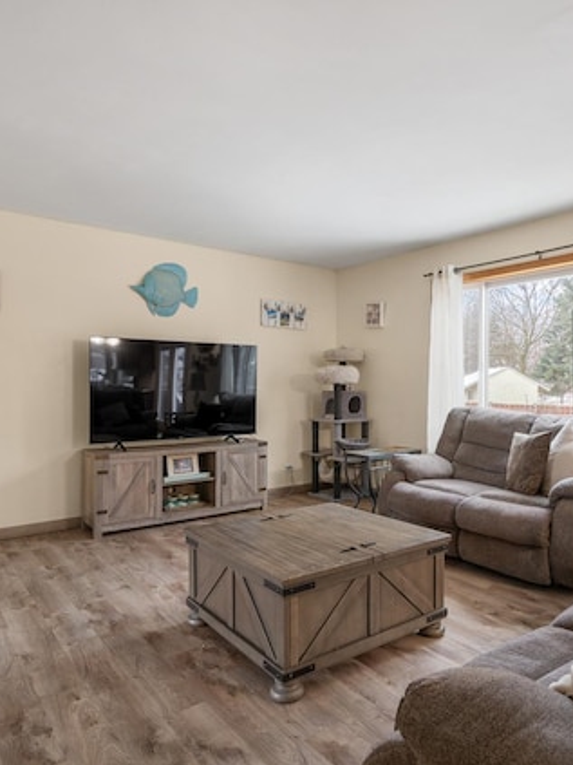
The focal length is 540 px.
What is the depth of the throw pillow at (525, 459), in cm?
341.2
